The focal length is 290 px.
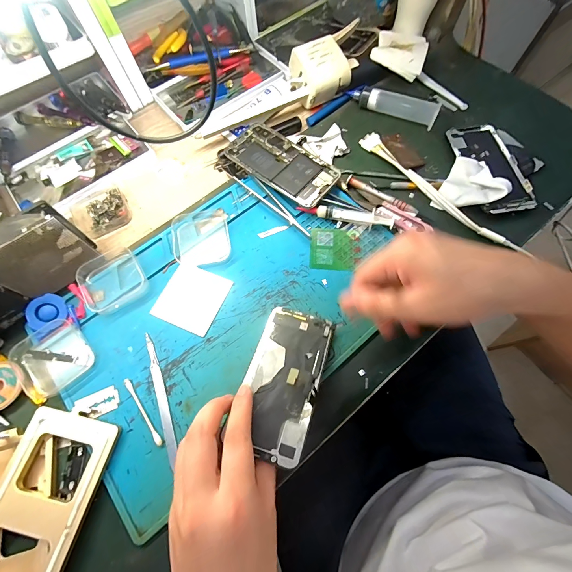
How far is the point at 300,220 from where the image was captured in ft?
1.144

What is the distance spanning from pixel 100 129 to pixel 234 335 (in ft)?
1.187

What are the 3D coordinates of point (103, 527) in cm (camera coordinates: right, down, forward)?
(-15.6, 20.7, 24.5)

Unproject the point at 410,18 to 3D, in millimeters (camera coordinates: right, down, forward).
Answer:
(181, -388, 415)

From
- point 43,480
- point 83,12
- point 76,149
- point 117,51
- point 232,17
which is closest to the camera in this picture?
point 43,480

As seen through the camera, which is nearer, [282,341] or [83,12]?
[282,341]

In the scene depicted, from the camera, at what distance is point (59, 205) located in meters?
0.353

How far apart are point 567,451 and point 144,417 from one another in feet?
3.928

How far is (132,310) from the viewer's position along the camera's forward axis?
1.021 feet

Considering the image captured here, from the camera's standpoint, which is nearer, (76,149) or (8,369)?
(8,369)

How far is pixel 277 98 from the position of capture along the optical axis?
39.8 cm

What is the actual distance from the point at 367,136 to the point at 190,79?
0.929 feet

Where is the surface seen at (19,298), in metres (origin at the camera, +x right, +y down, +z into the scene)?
(-0.269, 0.013, 0.287)

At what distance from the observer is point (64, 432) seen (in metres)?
0.264

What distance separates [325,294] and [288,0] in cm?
58.5

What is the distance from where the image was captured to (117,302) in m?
0.313

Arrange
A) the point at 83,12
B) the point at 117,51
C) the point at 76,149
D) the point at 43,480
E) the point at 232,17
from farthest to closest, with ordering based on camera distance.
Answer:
the point at 232,17
the point at 76,149
the point at 117,51
the point at 83,12
the point at 43,480

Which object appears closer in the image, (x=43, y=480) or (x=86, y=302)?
(x=43, y=480)

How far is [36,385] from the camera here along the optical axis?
0.284m

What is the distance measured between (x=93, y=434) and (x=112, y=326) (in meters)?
0.104

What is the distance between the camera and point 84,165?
15.25 inches

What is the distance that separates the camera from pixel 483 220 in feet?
1.083

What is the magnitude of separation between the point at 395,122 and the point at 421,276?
304mm
